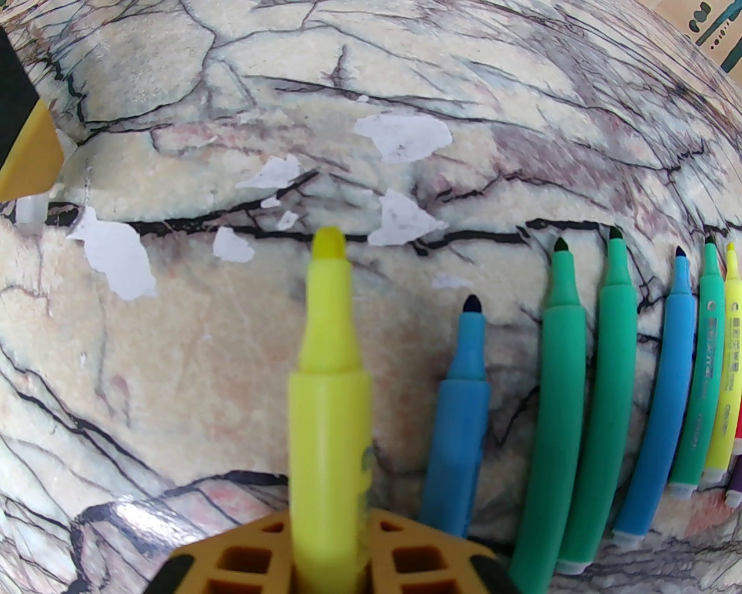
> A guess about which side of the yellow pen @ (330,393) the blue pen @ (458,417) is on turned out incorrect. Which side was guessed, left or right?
left
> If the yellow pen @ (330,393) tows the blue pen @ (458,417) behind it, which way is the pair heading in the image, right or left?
left
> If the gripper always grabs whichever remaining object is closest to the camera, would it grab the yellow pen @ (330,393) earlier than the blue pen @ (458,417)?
yes
